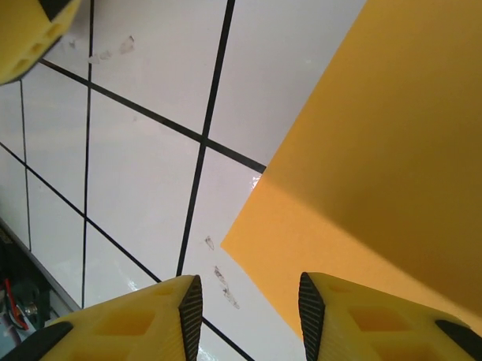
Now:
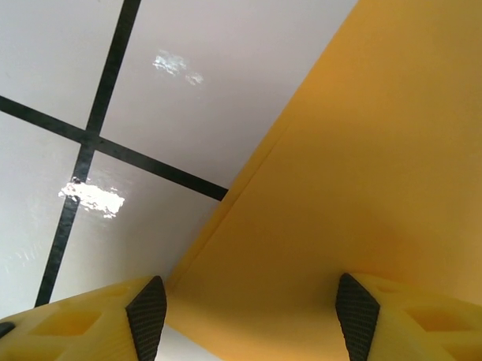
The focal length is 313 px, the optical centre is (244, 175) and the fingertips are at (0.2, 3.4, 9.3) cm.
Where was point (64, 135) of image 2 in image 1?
[192, 137]
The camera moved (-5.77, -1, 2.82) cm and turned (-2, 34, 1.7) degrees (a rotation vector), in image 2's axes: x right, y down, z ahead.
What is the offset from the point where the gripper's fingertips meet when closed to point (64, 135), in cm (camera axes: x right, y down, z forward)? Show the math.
Match in image 1: (192, 137)
Lens distortion: small
Corrected for the turn = (192, 137) rotated by (2, -34, -1.7) degrees = (-56, 115)
Parallax in x = -56 - 64 = -120 px
Pixels from centre = -56 - 244 = -300 px
Depth = (focal length * move right - pixels from centre * move ahead) / parallax = (313 * (-5.77) - (-300) * 2.82) / (-120) = (-1806.01 - (-846)) / (-120) = -960.01 / (-120) = 8.0 cm
Right of the camera = (x - centre x) * depth / focal length = (64 - 244) * 8.0 / 313 = -4.6 cm
Down from the camera = (y - centre y) * depth / focal length = (135 - 175) * 8.0 / 313 = -1.0 cm
Offset = (right, down, depth) - fingertips = (-4.6, -1.0, 8.0) - (0.2, 3.4, 9.3) = (-4.8, -4.4, -1.3) cm
Between the fingers? no
